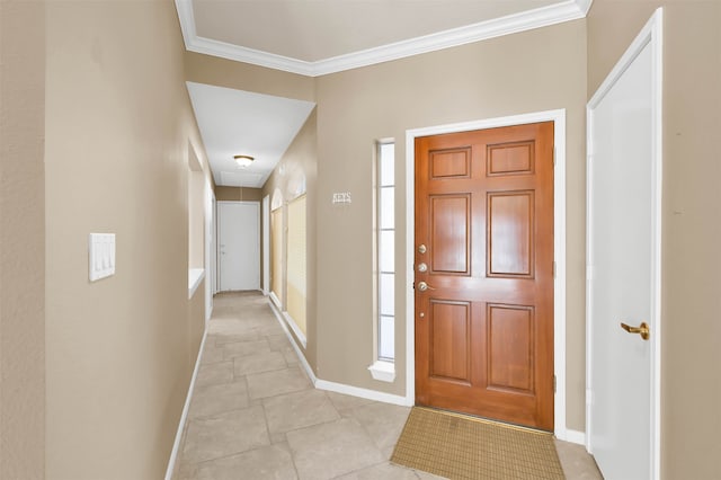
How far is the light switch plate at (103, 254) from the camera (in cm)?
88.2
